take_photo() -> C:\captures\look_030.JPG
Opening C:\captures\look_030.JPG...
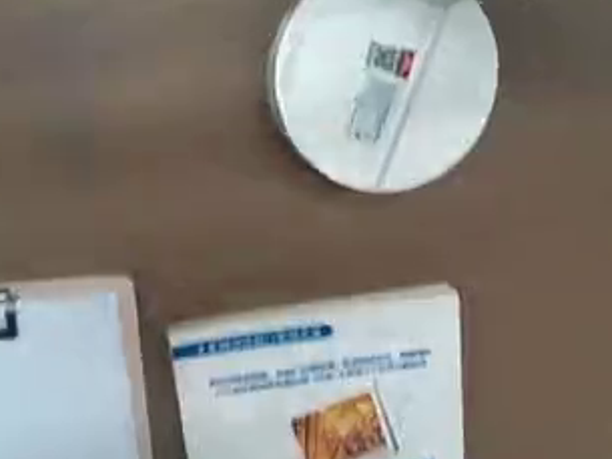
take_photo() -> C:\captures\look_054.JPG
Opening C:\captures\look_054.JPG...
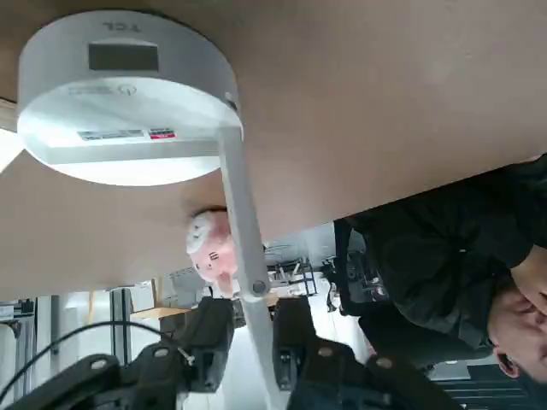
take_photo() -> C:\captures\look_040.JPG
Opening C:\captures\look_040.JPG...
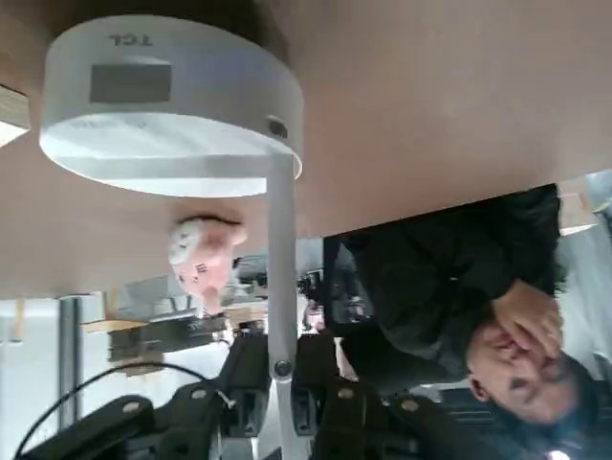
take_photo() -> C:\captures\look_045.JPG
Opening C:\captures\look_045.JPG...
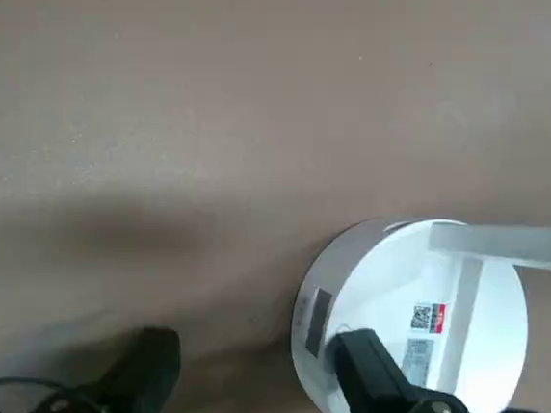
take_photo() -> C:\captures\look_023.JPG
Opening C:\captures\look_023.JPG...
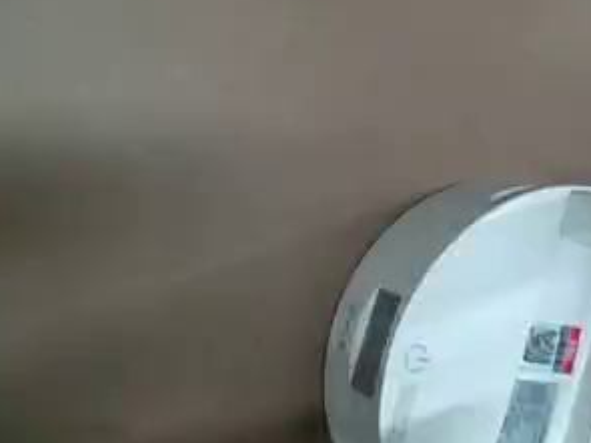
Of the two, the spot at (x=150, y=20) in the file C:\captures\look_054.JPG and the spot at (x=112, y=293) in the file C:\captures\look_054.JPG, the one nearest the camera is the spot at (x=150, y=20) in the file C:\captures\look_054.JPG.
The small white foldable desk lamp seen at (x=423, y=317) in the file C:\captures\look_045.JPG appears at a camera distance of 17.6 cm.
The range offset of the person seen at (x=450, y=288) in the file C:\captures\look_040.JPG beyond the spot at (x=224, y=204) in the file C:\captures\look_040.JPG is 31.7 cm.
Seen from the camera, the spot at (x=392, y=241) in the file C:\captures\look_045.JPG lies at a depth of 15.9 cm.
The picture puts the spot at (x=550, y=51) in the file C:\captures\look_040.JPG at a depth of 22.1 cm.
